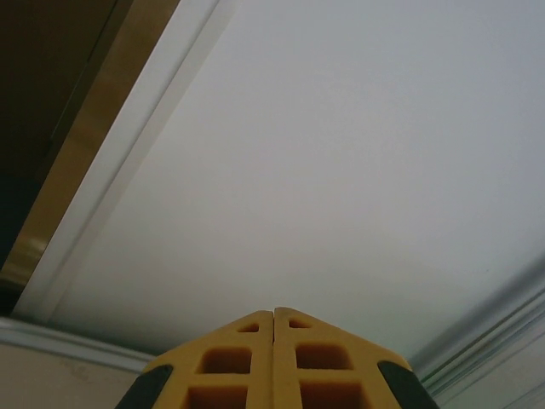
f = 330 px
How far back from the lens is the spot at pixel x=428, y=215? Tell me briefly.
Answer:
I'd estimate 0.677 meters.
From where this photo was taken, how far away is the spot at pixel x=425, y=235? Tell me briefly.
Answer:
Depth: 0.706 meters.
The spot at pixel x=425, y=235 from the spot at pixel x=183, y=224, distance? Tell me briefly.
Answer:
The distance is about 0.501 meters.
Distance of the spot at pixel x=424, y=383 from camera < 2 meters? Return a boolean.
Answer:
true
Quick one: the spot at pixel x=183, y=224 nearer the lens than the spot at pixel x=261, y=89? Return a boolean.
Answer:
false
